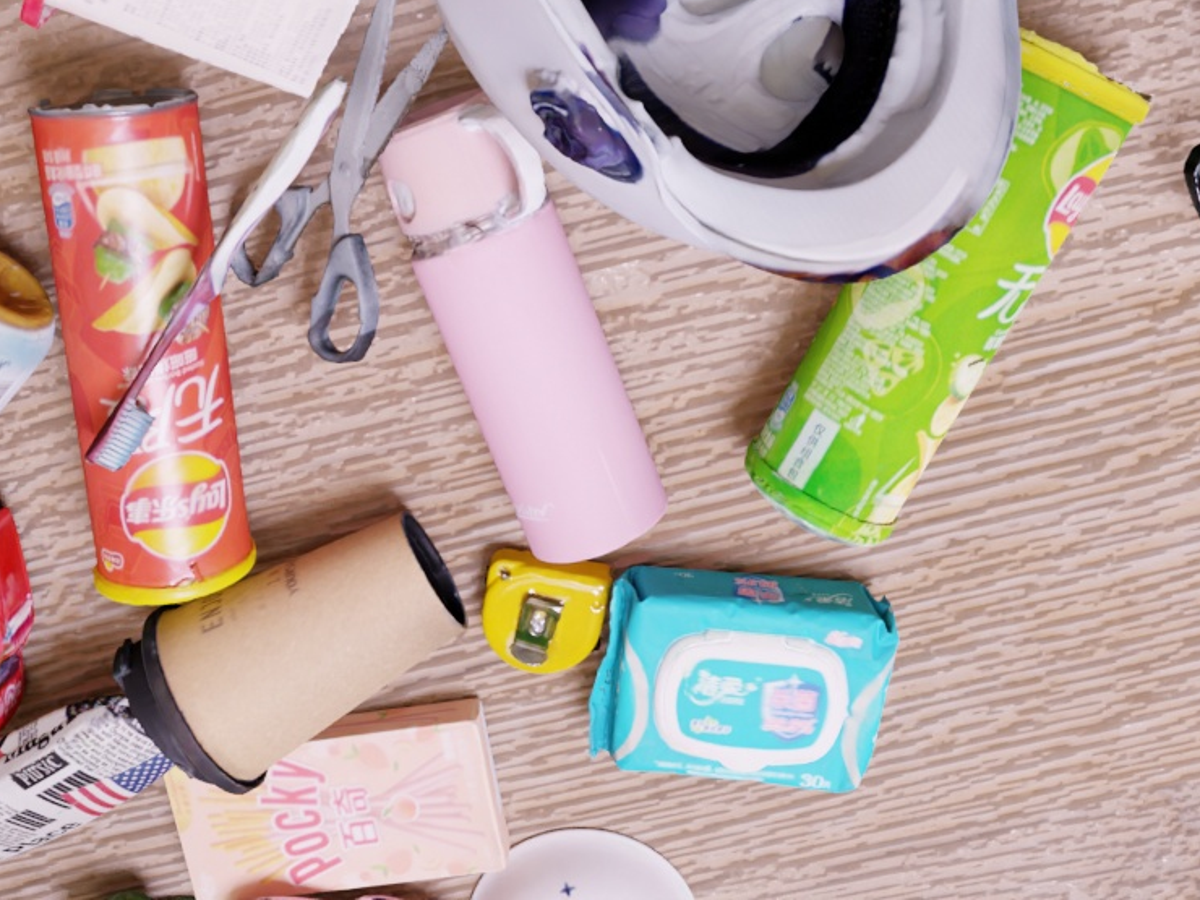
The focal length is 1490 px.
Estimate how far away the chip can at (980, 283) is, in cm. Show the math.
Edges: (1081, 57), (798, 524)
Physical size across the view ≈ 22.7 cm
Apparent size = √((1081 - 798)² + (524 - 57)²) = 546 px
Distance = focal length × physical size / apparent size = 1490 × 22.7 / 546 = 61.9 cm
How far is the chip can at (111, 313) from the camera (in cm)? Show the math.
Edges: (114, 91), (182, 600)
Physical size across the view ≈ 22.1 cm
Apparent size = √((182 - 114)² + (600 - 91)²) = 514 px
Distance = focal length × physical size / apparent size = 1490 × 22.1 / 514 = 64.1 cm
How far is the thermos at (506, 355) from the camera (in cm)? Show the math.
Edges: (437, 107), (604, 556)
Physical size across the view ≈ 20.1 cm
Apparent size = √((604 - 437)² + (556 - 107)²) = 479 px
Distance = focal length × physical size / apparent size = 1490 × 20.1 / 479 = 62.5 cm
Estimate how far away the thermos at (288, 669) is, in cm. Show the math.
Edges: (147, 737), (425, 530)
Physical size across the view ≈ 15.6 cm
Apparent size = √((425 - 147)² + (737 - 530)²) = 347 px
Distance = focal length × physical size / apparent size = 1490 × 15.6 / 347 = 67.0 cm
